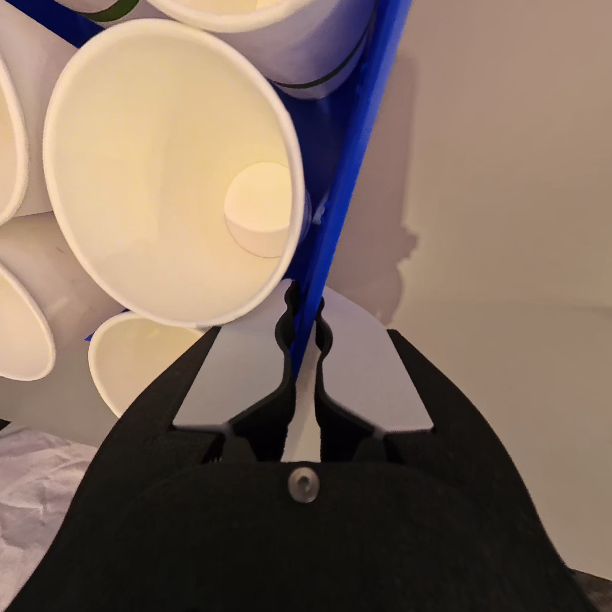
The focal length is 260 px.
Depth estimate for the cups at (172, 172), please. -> 11.3cm
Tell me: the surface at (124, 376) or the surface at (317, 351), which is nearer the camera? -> the surface at (124, 376)
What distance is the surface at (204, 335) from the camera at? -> 9.1cm
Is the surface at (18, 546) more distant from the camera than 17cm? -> yep
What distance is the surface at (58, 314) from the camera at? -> 12.6cm
